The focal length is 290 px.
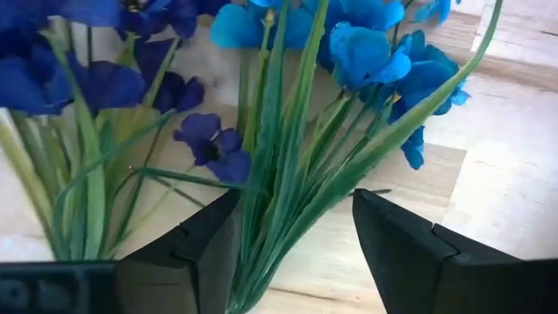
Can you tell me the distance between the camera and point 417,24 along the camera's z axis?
124mm

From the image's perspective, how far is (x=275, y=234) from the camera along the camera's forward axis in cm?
12.6

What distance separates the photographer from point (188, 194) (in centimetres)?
14.1

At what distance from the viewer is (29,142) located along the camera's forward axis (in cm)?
12.0

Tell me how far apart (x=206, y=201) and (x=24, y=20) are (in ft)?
0.31

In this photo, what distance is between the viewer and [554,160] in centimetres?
13.7

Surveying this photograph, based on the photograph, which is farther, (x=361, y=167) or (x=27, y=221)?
(x=27, y=221)

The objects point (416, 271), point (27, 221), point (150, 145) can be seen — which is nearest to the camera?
point (416, 271)

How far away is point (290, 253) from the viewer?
15.5 centimetres

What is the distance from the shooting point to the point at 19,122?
4.67 inches

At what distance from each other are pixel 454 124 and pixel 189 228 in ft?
0.42

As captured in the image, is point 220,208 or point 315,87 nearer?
point 220,208

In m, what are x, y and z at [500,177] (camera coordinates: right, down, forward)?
(0.110, 0.010, 0.140)

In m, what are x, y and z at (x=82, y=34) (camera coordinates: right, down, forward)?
(-0.085, -0.053, 0.120)

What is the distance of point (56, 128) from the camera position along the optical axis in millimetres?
118

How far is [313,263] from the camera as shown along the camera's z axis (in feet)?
0.51

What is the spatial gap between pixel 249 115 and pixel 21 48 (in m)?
0.08

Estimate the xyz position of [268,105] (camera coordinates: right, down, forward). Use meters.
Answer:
(-0.004, -0.021, 0.115)

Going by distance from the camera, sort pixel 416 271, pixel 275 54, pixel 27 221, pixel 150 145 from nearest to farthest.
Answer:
1. pixel 416 271
2. pixel 275 54
3. pixel 150 145
4. pixel 27 221

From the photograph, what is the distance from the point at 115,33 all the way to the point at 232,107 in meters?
0.06

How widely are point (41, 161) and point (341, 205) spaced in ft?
0.46

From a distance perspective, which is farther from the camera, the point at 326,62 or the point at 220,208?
the point at 326,62

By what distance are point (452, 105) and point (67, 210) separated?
179 millimetres
